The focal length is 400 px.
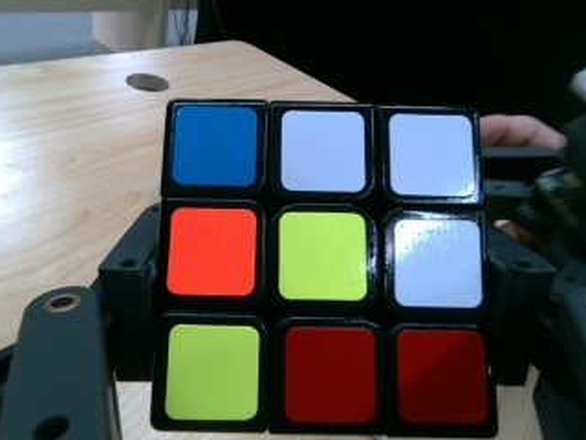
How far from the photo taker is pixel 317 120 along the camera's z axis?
0.08 m

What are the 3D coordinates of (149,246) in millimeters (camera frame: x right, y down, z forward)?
(-30, 5, 80)

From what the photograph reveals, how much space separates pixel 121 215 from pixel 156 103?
186 millimetres

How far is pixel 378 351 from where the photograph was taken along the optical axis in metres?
0.07

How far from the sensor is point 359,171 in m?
0.08

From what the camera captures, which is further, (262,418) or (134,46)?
(134,46)

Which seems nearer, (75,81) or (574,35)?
(75,81)

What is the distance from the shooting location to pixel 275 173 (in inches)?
3.18

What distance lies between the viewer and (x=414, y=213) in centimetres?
8.0

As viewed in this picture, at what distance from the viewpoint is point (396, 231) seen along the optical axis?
79 millimetres

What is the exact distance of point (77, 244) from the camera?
250mm

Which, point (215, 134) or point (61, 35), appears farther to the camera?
point (61, 35)

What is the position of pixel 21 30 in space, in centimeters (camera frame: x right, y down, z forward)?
(-125.1, -87.4, 172.5)

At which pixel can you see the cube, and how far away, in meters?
[325,266], 0.078 meters

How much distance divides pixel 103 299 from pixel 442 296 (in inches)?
2.53

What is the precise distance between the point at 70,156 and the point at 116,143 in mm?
43

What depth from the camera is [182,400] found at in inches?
2.86

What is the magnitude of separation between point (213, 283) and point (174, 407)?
0.079ft
